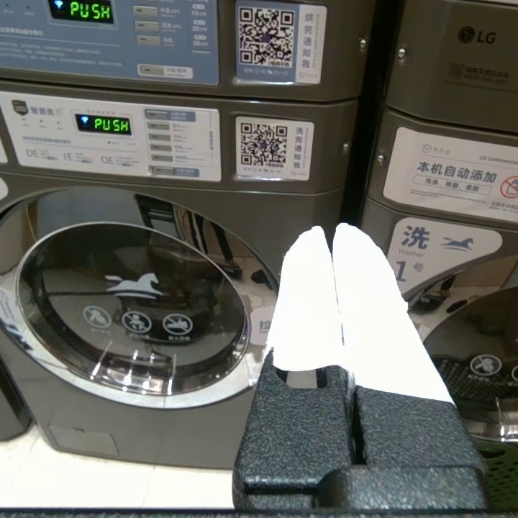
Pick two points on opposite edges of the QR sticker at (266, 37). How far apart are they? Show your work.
Actual size: about 6.1 cm
Edges: (239, 35), (293, 39)
Size in pixels = sqrt((293 - 239)^2 + (39 - 35)^2) = 54 px
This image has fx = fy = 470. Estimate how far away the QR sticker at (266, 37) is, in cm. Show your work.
Depth = focal length * actual size / size in pixels = 470 * 6.1 / 54 = 53.1 cm
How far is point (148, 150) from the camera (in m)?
0.62
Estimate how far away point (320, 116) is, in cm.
59.5
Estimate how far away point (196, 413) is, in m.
1.05
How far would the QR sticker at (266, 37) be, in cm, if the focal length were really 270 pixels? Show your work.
Depth = focal length * actual size / size in pixels = 270 * 6.1 / 54 = 30.5 cm
